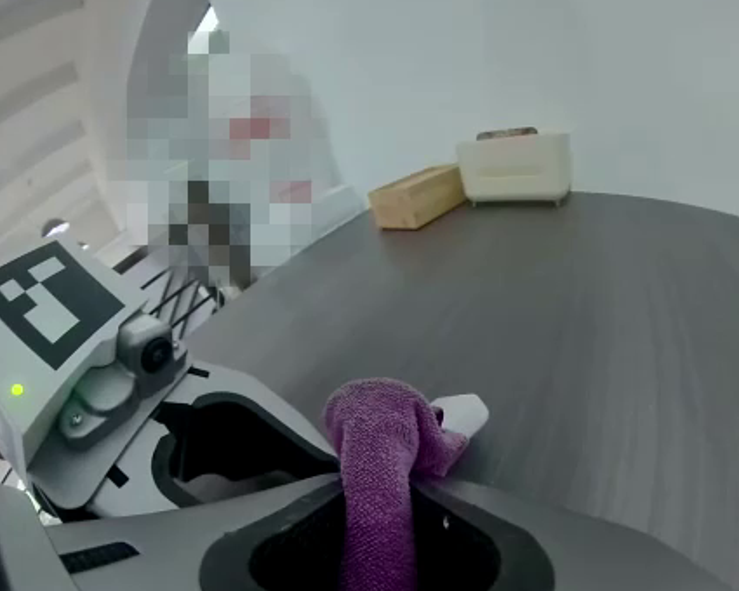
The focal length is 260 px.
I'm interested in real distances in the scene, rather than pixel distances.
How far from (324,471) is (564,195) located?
57.3cm

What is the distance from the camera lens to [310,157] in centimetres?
72.7

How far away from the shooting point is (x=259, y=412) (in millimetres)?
131

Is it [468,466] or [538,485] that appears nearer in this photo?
[538,485]

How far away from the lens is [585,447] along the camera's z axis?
0.109 metres

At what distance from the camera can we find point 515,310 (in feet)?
0.761

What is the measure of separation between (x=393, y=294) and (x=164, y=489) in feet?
0.948

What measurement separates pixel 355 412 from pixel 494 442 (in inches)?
3.96

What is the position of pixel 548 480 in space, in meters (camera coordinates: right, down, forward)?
(0.099, 0.097, 0.103)

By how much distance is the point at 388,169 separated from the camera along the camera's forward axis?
73.5 cm

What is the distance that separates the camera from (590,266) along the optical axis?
0.824 ft

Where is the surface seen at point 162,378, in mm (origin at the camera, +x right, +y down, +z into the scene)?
(-106, 38, 110)

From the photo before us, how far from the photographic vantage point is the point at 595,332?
175 mm

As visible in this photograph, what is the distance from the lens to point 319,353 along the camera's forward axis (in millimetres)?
271

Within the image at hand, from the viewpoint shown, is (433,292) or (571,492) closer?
(571,492)

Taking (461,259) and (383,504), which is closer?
(383,504)

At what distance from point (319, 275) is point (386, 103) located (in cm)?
50.8

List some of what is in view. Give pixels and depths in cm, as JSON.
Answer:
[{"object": "purple cloth", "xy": [372, 498], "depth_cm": 7.0}]
